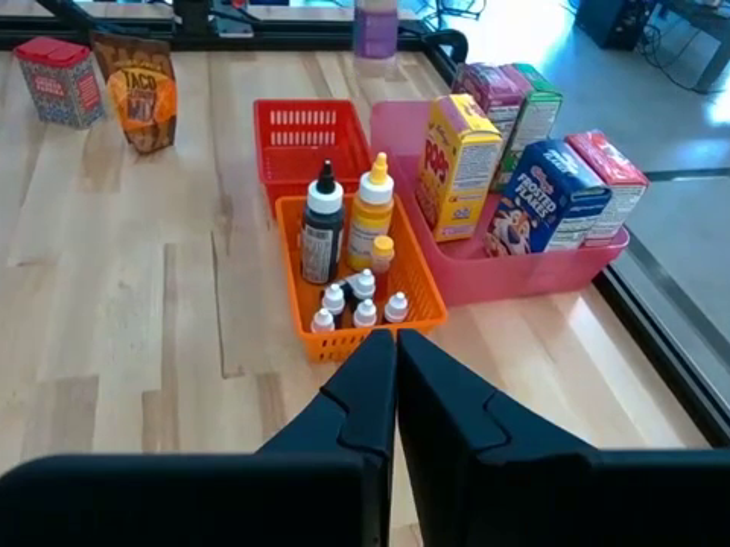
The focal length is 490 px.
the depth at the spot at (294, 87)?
~68.4 centimetres
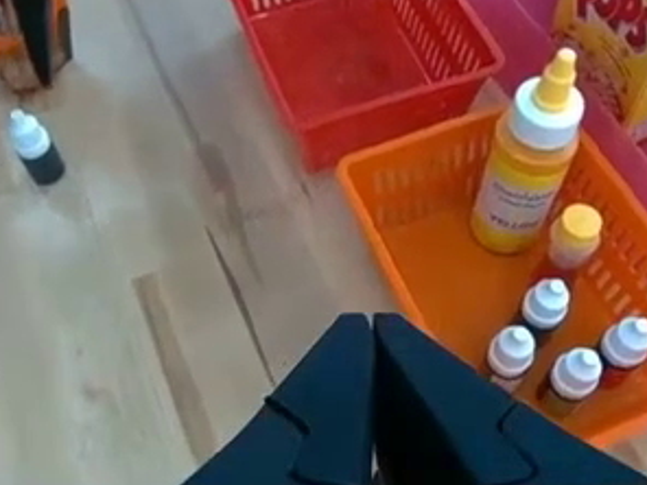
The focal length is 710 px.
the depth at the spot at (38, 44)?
~31.5 centimetres
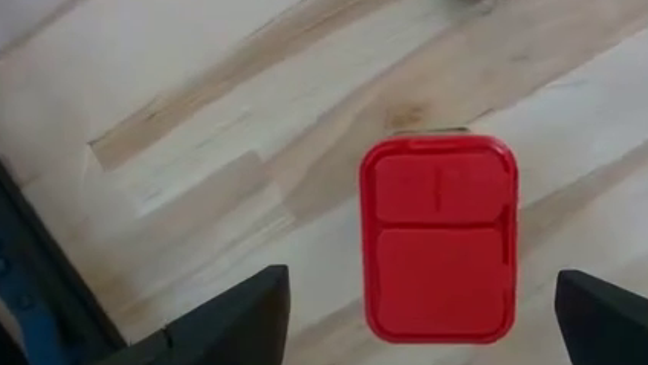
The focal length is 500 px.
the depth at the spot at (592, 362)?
~8.6 centimetres
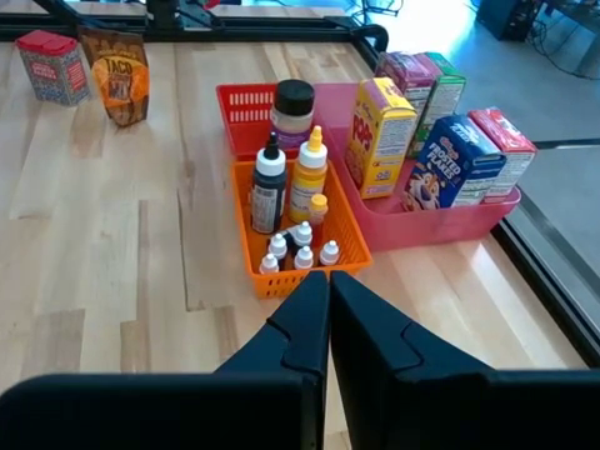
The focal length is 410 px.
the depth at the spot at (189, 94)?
~61.8 centimetres
